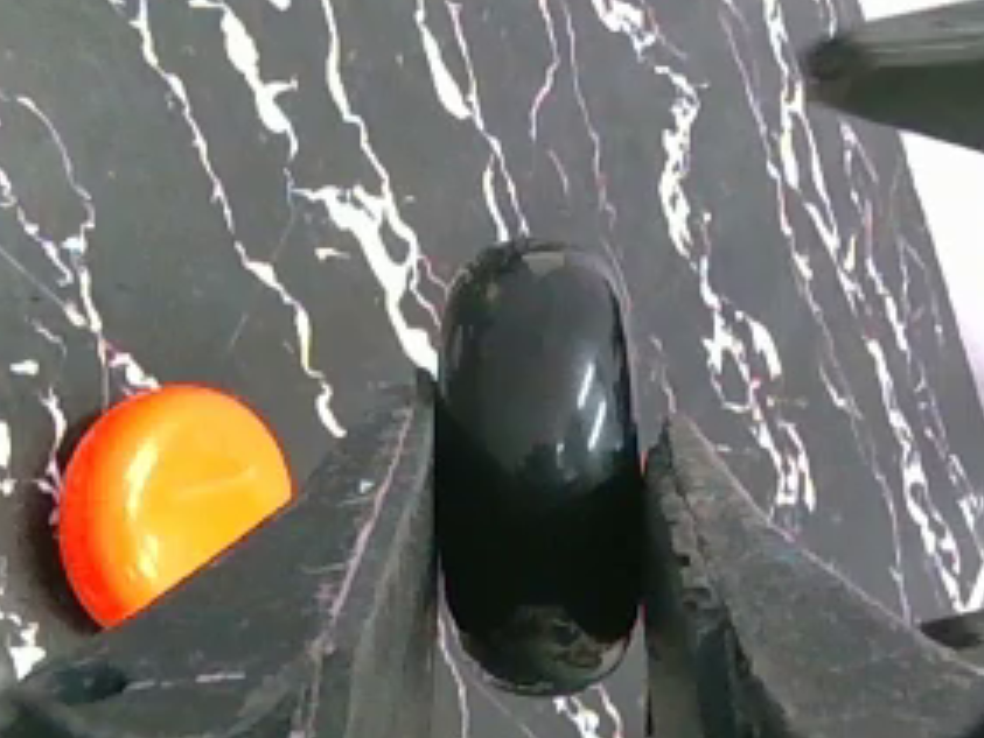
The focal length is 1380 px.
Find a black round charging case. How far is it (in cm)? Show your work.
Position in the image: (541, 372)
Edge pixels: (526, 242), (549, 692)
Size in pixels = √((549 - 526)² + (692 - 242)²) = 451 px
Physical size ≈ 4.6 cm
Distance = focal length × physical size / size in pixels = 1380 × 4.6 / 451 = 14.1 cm
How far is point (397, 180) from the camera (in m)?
0.352
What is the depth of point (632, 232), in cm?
44.9
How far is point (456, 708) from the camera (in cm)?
33.8
